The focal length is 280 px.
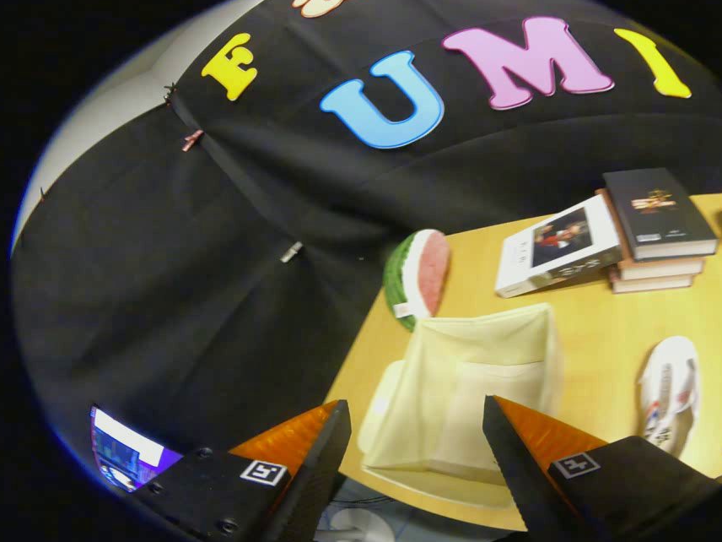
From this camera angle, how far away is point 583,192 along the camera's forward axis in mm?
581

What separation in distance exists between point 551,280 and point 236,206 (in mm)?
1104

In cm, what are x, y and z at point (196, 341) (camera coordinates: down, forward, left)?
(25.3, 80.4, 57.8)

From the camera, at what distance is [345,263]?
3.805ft

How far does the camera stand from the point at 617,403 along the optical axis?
21.1cm

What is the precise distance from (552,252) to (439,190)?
0.478m

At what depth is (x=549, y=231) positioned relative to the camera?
0.473 m

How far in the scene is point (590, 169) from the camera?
1.701 ft

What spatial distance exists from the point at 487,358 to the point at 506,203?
0.584m

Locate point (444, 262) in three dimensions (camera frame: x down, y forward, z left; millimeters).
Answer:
(-26, 693, -213)

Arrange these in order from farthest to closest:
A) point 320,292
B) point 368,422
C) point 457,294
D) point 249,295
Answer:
1. point 320,292
2. point 249,295
3. point 457,294
4. point 368,422

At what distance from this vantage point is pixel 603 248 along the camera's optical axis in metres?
0.308

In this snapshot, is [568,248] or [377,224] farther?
[377,224]

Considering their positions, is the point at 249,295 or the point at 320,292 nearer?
the point at 249,295

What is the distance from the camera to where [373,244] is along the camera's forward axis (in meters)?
1.089

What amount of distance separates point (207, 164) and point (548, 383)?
4.327 feet

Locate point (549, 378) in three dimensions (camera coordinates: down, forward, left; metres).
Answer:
(0.132, 0.224, -0.197)

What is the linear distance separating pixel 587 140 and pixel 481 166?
0.333 m

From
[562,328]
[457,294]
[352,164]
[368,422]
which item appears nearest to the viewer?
[562,328]

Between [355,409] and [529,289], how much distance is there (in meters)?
0.505

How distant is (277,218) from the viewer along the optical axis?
1091mm

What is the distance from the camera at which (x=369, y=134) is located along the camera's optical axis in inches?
30.13

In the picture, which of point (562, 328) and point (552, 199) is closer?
point (562, 328)
